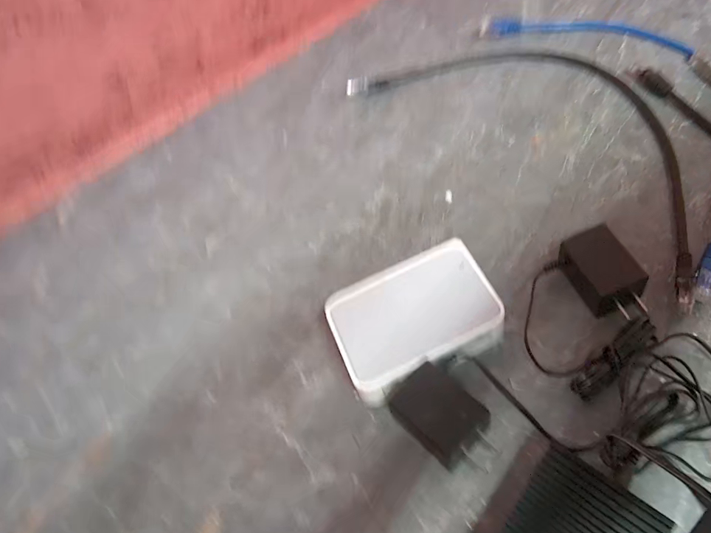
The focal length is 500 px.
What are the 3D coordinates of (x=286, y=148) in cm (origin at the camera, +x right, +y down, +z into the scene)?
(-5.9, -10.0, 47.7)

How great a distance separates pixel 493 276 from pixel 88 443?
0.930 feet

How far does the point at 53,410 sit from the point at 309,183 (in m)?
0.240

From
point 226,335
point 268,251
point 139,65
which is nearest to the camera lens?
point 226,335

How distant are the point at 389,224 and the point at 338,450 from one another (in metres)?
0.169

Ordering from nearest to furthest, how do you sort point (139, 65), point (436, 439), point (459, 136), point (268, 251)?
point (436, 439) → point (268, 251) → point (459, 136) → point (139, 65)

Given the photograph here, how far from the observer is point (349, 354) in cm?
31.0

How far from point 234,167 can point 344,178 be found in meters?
0.107

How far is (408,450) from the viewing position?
11.33 inches

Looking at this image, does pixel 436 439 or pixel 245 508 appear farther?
pixel 245 508

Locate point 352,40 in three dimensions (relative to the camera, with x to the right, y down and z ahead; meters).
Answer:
(0.001, -0.231, 0.563)

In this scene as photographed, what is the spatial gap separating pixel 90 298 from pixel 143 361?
83 millimetres

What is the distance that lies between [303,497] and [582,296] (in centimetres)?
21.0

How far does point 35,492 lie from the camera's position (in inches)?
12.99

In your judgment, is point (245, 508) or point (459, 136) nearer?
point (245, 508)

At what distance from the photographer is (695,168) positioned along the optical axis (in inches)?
14.14

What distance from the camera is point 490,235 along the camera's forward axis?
36.7 cm

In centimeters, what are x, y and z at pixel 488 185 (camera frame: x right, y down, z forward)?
(11.0, -6.1, 39.7)

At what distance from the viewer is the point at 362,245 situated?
390mm

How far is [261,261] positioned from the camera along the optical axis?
1.317 feet

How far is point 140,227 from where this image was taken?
45.4 centimetres

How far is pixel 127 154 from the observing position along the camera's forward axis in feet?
1.718
